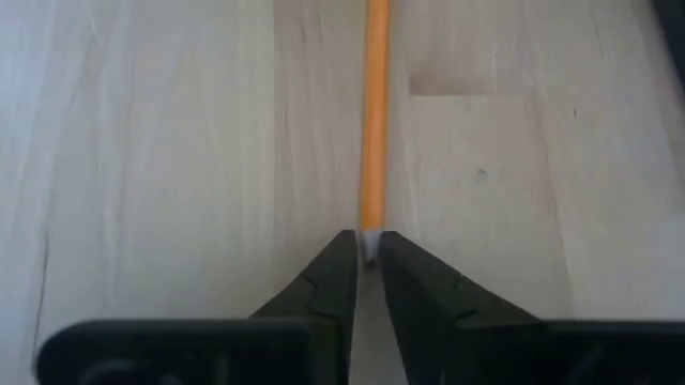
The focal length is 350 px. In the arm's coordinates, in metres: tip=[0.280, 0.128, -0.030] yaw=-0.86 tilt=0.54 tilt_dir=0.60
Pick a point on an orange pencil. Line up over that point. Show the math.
Orange pencil: at (371, 224)
Where the gripper would land: (375, 252)
Offset right in the picture ≈ -0.002 m
Offset up in the picture ≈ 0.008 m
Picture right, in the arm's axes = (cos(yaw), sin(yaw)) = (cos(-0.86), sin(-0.86)) = (0.652, -0.758)
Picture up, in the arm's axes = (-sin(yaw), cos(yaw)) = (0.758, 0.652)
Move = offset right * picture right + offset up * picture up = -0.002 * (0.652, -0.758) + 0.008 * (0.758, 0.652) = (0.005, 0.007) m
Target = tip + move = (0.280, 0.128) + (0.005, 0.007) = (0.285, 0.135) m
Distance to move = sqrt(0.005^2 + 0.007^2) = 0.009 m
Lined up to begin with (within 0.02 m)? 0.009 < 0.02, so yes
